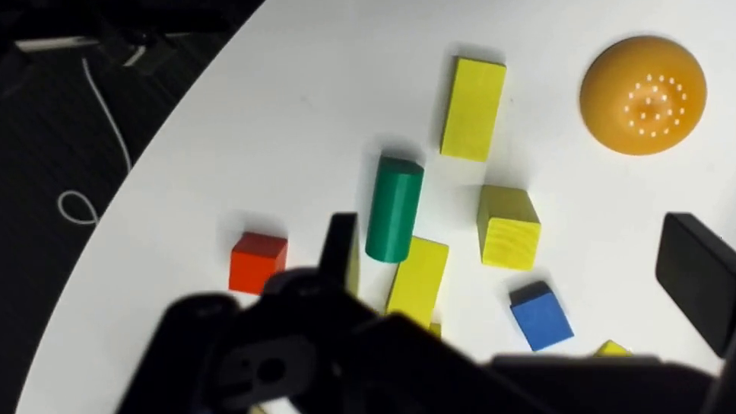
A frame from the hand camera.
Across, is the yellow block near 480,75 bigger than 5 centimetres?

No

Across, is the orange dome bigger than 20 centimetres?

No

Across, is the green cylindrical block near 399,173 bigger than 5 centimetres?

No

